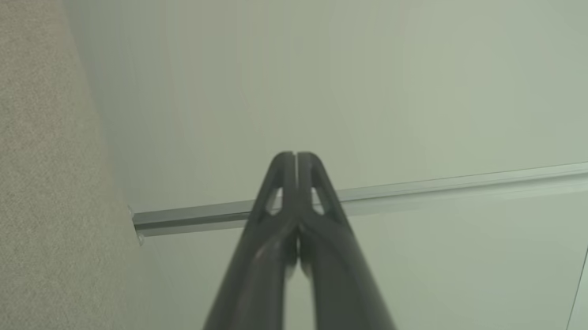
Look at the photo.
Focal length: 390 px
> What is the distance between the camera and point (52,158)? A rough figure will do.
27 centimetres
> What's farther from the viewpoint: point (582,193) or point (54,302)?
point (582,193)
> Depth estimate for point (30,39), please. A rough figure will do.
25 centimetres
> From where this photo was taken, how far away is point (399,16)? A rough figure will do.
56 centimetres
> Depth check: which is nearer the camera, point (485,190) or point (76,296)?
point (76,296)
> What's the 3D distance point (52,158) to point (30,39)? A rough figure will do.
8 centimetres
